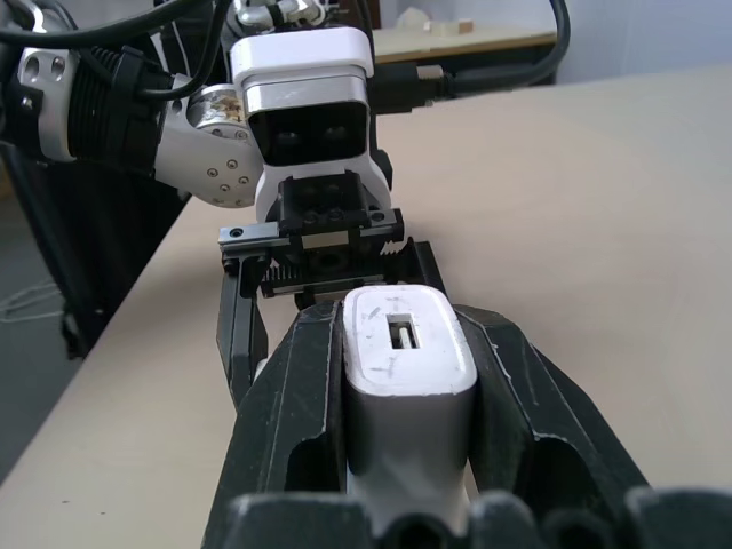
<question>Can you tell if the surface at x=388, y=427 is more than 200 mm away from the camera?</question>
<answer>no</answer>
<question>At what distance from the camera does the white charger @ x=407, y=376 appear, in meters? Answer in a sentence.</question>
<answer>Seen from the camera, the white charger @ x=407, y=376 lies at a depth of 0.071 m.</answer>
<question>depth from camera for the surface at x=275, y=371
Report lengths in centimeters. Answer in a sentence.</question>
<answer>The distance between the lens and the surface at x=275, y=371 is 6.7 cm.</answer>
